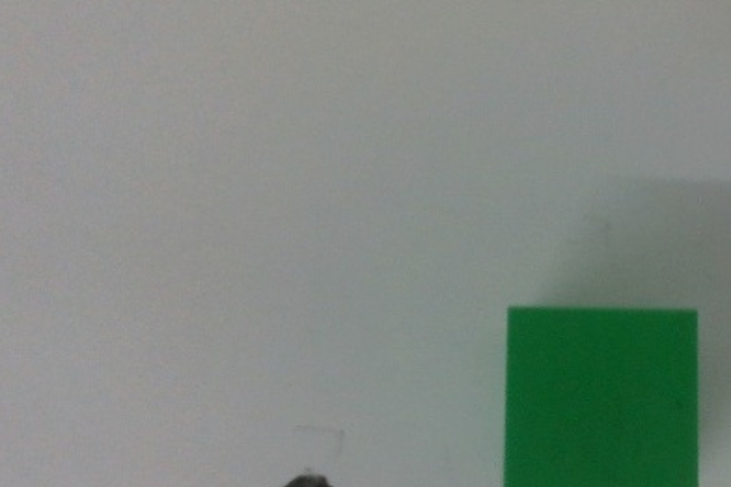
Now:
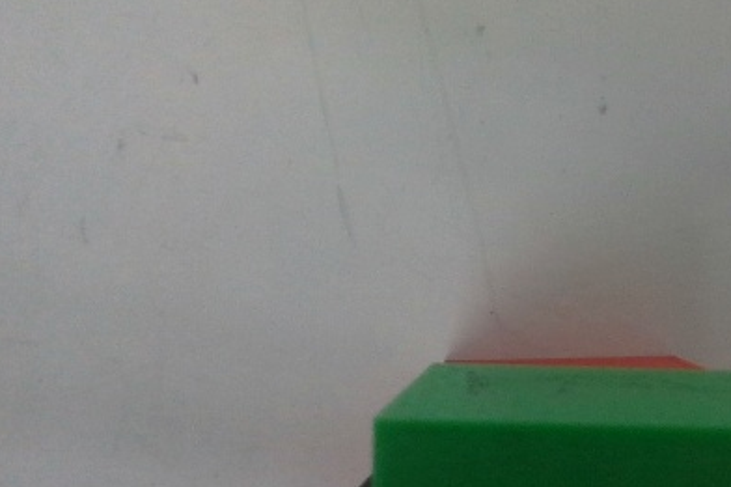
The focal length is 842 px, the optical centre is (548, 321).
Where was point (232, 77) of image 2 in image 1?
out of view
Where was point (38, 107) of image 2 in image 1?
out of view
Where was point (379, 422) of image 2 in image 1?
moved
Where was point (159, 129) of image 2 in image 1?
out of view
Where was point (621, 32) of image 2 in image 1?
out of view
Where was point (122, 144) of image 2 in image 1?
out of view
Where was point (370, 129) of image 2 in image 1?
out of view
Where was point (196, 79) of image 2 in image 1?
out of view
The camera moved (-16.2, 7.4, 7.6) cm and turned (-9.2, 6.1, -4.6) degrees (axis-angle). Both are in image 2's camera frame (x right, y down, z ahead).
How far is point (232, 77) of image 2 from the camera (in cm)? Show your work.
Same point in image 1: out of view, so can't triangulate
Depth ≈ 16.9 cm
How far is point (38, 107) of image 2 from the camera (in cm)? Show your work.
Same point in image 1: out of view, so can't triangulate
Depth ≈ 16.5 cm
